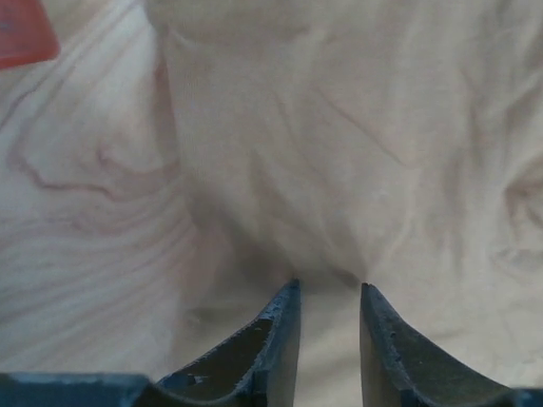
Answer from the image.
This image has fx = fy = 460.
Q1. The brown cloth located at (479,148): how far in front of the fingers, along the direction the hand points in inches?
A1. about 1.8 inches

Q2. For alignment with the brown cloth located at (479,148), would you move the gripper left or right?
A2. right

